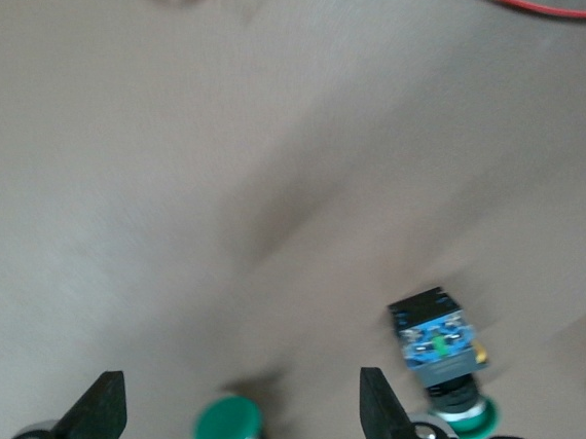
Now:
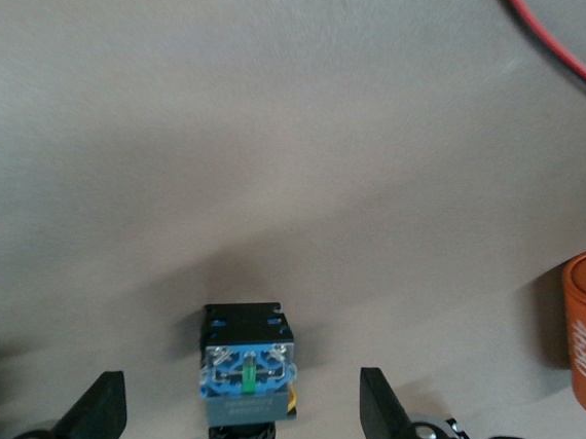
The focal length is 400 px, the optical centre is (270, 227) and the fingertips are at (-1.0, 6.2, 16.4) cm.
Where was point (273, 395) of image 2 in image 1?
[463, 352]
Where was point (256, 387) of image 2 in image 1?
[447, 349]
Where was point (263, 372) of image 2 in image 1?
[447, 337]
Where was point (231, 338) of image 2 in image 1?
[415, 321]
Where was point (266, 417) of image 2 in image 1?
[465, 370]
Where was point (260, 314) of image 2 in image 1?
[428, 298]
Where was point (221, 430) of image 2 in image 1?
[434, 388]
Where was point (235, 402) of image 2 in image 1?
[437, 364]
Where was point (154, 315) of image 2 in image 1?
[356, 323]
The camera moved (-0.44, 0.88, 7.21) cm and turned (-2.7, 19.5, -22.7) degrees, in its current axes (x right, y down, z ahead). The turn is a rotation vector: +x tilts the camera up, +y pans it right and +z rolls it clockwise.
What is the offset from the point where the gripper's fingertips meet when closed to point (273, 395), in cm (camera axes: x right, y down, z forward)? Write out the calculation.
Same point in image 1: (463, 352)
Lens distortion: small
Corrected for the turn = (463, 352) rotated by (2.7, -19.5, 22.7) degrees = (263, 357)
Shift in y = 357 - 395 = -38 px
Pixels from centre = 357 - 227 = 130 px
Depth = (focal length × move down - pixels from centre × move ahead) / shift = (400 × 0.88 - 130 × 7.21) / (-38) = (352 - 937.3) / (-38) = -585.3 / (-38) = 15.4 cm
Right of the camera = (x - centre x) × depth / focal length = (273 - 270) × 15.4 / 400 = 0.1 cm
Down from the camera = (y - centre y) × depth / focal length = (395 - 227) × 15.4 / 400 = 6.5 cm
Offset = (right, down, depth) - fingertips = (0.1, 6.5, 15.4) - (-1.0, 6.2, 16.4) = (1.1, 0.3, -1.0) cm
Is that point where the fingertips would close? yes
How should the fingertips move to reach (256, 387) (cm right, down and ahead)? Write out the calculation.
Same point in image 1: (447, 349)
Lens distortion: small
Corrected for the turn = (447, 349) rotated by (2.7, -19.5, 22.7) degrees = (252, 350)
Shift in y = 350 - 387 = -37 px
Pixels from centre = 350 - 227 = 123 px
Depth = (focal length × move down - pixels from centre × move ahead) / shift = (400 × 0.88 - 123 × 7.21) / (-37) = (352 - 886.83) / (-37) = -534.83 / (-37) = 14.5 cm
Right of the camera = (x - centre x) × depth / focal length = (256 - 270) × 14.5 / 400 = -0.5 cm
Down from the camera = (y - centre y) × depth / focal length = (387 - 227) × 14.5 / 400 = 5.8 cm
Offset = (right, down, depth) - fingertips = (-0.5, 5.8, 14.5) - (-1.0, 6.2, 16.4) = (0.5, -0.4, -1.9) cm
Is that point where the fingertips would close? yes
